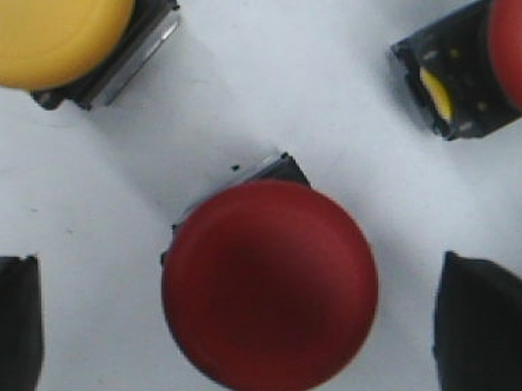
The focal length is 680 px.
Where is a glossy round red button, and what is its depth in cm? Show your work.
Pixel: (272, 279)
Opposite edges: (174, 336), (365, 240)
Size in pixels = √((365 - 174)² + (336 - 240)²) = 214 px
Real size ≈ 3.8 cm
Distance = focal length × real size / size in pixels = 680 × 3.8 / 214 = 12.1 cm
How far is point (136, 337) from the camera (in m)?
0.193
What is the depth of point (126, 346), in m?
0.193
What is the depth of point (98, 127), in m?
0.191
